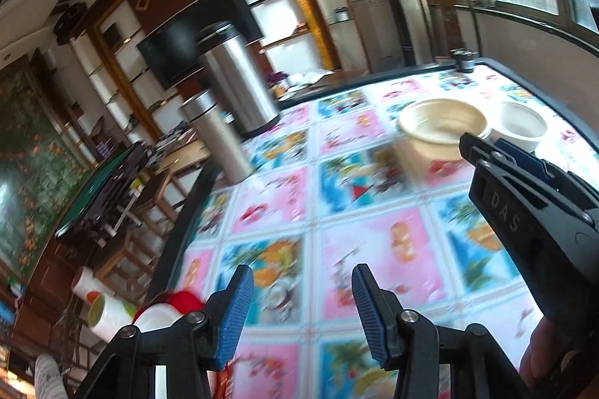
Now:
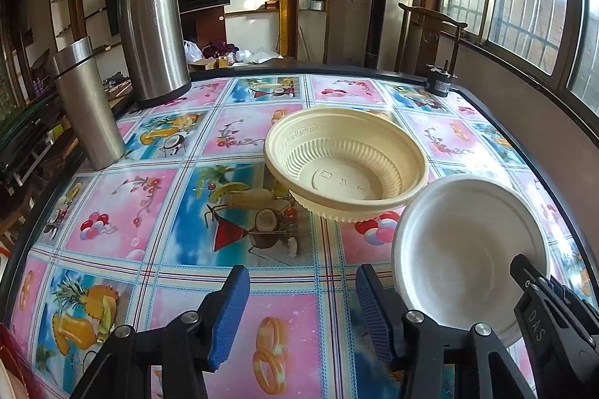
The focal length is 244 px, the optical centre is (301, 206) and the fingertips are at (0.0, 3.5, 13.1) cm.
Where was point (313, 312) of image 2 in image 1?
[419, 215]
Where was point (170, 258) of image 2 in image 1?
[326, 212]
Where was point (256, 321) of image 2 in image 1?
[388, 226]
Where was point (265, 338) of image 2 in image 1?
[397, 233]
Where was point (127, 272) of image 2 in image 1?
[296, 228]
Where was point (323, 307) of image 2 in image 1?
[424, 211]
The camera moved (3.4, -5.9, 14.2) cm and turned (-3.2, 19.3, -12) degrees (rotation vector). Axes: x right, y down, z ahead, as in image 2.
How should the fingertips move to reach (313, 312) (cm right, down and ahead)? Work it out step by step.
In image 1: (419, 215)
Lens distortion: small
Corrected for the turn = (419, 215) rotated by (3.2, -19.3, 12) degrees = (327, 215)
Disparity in y = 215 - 312 = -97 px
Pixels from centre = 215 - 206 = 9 px
Depth = (focal length · move down - pixels from centre · move ahead) / disparity = (244 · (-5.9) - 9 · 14.2) / (-97) = (-1439.6 - 127.8) / (-97) = -1567.4 / (-97) = 16.2 cm
Right of the camera ≈ 0.8 cm
Down from the camera ≈ 7.6 cm
From the fingertips = (right, down, depth) - fingertips = (0.8, 7.6, 16.2) - (0.0, 3.5, 13.1) = (0.8, 4.1, 3.1) cm
Between the fingers? no
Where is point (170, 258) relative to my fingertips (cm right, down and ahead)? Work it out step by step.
In image 1: (326, 212)
Lens distortion: too large to triangulate
Depth by eye ≈ 18.1 cm
Right of the camera ≈ -11.0 cm
Down from the camera ≈ 4.3 cm
From the fingertips = (right, down, depth) - fingertips = (-11.0, 4.3, 18.1) - (0.0, 3.5, 13.1) = (-11.0, 0.8, 5.0) cm
Between the fingers? no
